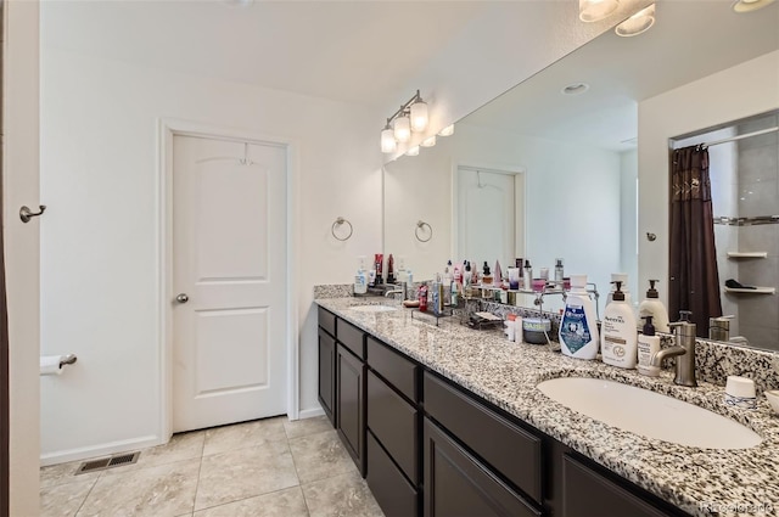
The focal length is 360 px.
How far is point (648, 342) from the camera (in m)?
0.97
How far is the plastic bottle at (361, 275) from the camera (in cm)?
270.3
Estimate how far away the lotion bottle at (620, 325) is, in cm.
104.9
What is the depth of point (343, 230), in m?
2.73
